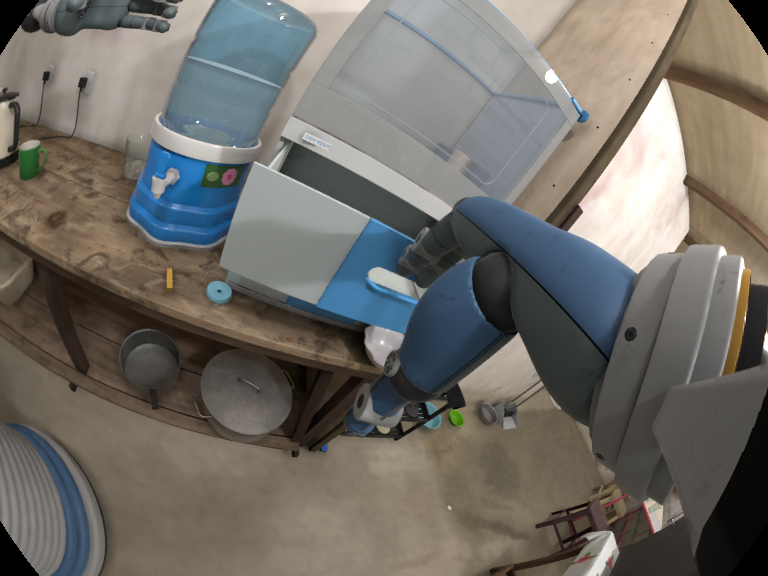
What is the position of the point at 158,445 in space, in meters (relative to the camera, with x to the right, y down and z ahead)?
(-0.873, 0.610, 0.659)

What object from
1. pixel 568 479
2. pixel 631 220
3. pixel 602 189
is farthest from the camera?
pixel 568 479

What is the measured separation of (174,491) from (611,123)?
66.48 inches

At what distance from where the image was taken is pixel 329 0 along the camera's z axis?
45.3 cm

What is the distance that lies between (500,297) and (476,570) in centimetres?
178.9

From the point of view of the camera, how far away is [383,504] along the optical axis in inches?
40.06

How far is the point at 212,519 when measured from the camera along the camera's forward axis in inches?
23.06

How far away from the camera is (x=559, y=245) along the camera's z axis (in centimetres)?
8.6

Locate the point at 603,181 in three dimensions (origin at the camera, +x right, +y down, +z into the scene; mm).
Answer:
(969, -470, 852)

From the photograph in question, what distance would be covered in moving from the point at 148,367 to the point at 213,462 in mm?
458

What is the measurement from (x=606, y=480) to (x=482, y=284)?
14.452ft

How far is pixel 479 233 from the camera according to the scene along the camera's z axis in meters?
0.137

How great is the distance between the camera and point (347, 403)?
0.807 meters

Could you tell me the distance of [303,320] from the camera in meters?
0.594

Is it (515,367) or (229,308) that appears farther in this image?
(515,367)

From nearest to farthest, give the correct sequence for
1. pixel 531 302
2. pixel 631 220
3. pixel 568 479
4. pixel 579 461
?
pixel 531 302, pixel 631 220, pixel 568 479, pixel 579 461

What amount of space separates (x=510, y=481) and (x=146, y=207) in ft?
8.108

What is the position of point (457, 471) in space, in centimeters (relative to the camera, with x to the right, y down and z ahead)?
(46.4, 115.9, 139.4)

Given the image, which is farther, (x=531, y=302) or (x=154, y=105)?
(x=154, y=105)

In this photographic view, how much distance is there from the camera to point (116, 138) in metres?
0.514

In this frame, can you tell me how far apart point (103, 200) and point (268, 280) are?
0.632 meters

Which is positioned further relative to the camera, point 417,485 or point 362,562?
point 417,485

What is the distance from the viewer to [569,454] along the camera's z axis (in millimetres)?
2202
